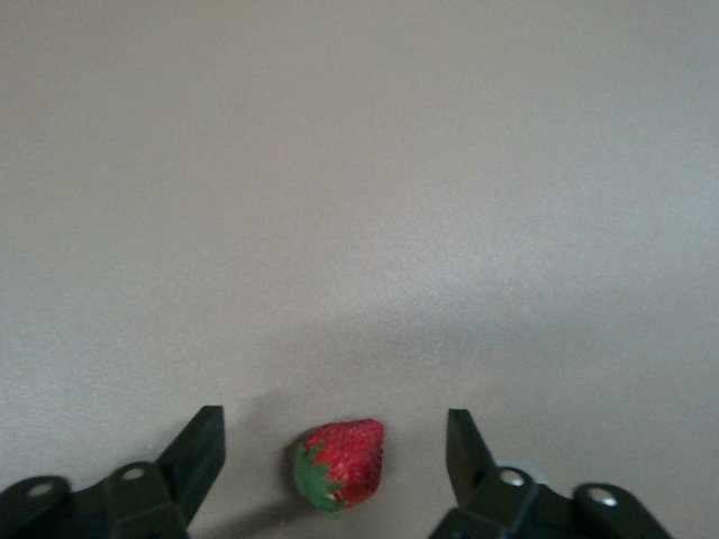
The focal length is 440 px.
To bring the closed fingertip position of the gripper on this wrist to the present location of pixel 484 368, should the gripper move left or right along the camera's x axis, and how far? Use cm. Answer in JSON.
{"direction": "right", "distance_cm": 6.6}

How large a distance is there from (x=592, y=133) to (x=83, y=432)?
285 mm

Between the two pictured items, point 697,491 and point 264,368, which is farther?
point 697,491

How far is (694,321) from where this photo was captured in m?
0.23

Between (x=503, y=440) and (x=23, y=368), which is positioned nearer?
(x=23, y=368)

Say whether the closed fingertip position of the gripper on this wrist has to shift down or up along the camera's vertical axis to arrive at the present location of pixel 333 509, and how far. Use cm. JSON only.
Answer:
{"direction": "down", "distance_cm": 2.2}

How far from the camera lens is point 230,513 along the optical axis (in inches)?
6.47

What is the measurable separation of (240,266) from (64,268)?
0.222 feet

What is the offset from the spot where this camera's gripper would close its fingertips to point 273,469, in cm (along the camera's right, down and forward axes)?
(-2.5, 1.5, 0.7)

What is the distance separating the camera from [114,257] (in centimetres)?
17.5

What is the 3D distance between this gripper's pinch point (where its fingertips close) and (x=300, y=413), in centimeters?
2.1

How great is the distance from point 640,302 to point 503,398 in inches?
3.77

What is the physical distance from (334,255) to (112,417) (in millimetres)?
108

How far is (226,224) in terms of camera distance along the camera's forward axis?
0.19 m

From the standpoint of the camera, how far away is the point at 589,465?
0.20 meters

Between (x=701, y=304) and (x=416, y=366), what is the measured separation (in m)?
0.17

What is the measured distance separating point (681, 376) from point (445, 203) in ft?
0.49

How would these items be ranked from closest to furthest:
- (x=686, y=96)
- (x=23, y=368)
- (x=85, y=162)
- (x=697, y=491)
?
(x=23, y=368), (x=85, y=162), (x=697, y=491), (x=686, y=96)

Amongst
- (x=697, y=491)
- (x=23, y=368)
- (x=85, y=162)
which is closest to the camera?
(x=23, y=368)

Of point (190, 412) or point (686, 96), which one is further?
point (686, 96)

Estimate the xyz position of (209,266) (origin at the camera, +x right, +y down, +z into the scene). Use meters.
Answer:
(-0.065, -0.003, 0.183)

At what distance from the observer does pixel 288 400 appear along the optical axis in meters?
0.18

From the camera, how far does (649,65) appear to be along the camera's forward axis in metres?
0.27

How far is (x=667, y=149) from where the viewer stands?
0.26 m

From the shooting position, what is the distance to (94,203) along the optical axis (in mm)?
178

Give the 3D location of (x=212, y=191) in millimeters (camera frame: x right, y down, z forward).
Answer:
(-66, -36, 190)

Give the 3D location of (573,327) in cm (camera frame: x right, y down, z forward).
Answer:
(10.4, 2.6, 21.4)
